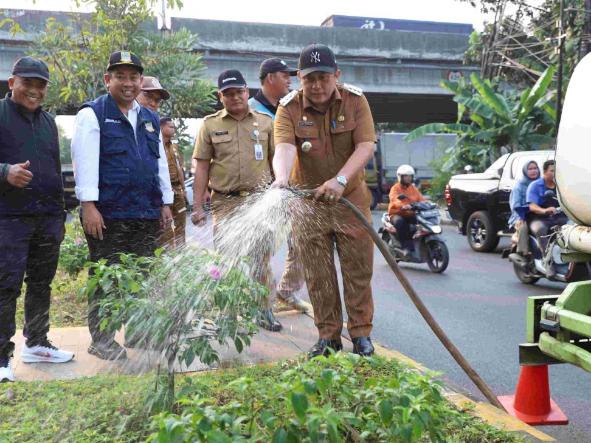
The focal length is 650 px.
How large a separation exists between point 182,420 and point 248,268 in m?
1.58

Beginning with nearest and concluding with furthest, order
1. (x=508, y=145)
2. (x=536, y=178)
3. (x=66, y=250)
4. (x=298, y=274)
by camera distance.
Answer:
(x=298, y=274), (x=66, y=250), (x=536, y=178), (x=508, y=145)

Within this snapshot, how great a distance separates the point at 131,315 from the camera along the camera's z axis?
304 cm

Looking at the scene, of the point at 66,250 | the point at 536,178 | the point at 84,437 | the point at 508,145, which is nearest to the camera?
the point at 84,437

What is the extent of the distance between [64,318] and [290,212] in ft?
9.03

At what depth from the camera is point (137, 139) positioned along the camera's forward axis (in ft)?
15.4

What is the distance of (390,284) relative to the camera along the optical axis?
9.02 meters

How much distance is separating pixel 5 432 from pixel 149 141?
235 cm

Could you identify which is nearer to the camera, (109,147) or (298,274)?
(109,147)

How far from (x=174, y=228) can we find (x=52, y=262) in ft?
7.20

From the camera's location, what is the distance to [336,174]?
462 cm

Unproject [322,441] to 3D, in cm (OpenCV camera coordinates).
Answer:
(8, 67, 196)

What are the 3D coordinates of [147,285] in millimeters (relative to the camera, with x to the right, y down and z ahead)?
(-752, 324, 3253)

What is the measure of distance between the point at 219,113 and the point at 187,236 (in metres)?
1.93

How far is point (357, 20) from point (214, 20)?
11.6 metres

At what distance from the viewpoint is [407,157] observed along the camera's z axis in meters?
27.4

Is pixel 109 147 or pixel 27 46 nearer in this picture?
pixel 109 147

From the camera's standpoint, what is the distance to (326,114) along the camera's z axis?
4.54 meters

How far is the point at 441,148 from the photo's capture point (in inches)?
967

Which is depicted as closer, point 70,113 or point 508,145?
point 508,145

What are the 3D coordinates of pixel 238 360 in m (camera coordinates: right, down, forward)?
(-0.39, 0.95, 4.41)

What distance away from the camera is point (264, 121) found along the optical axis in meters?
5.69

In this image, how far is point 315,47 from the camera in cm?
416
